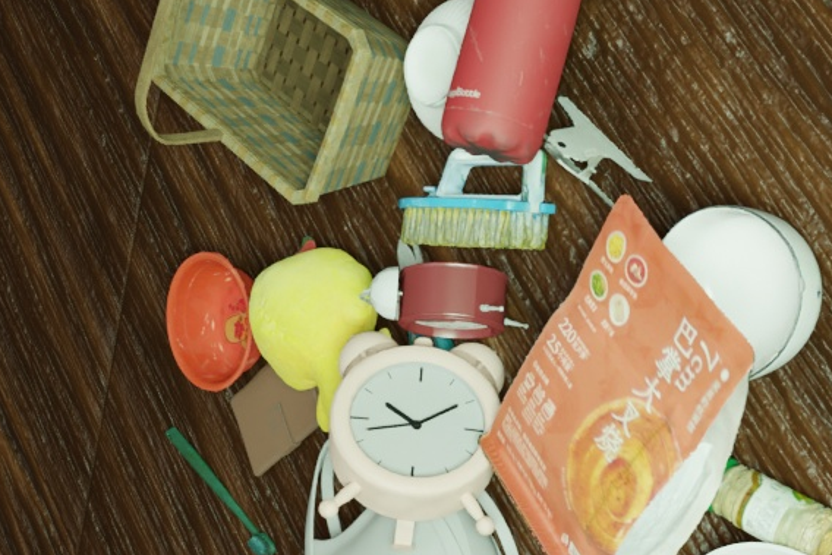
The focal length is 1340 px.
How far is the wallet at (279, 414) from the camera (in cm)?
125.3
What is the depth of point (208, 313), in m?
1.246
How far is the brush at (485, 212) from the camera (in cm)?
103.1
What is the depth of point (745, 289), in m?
0.834
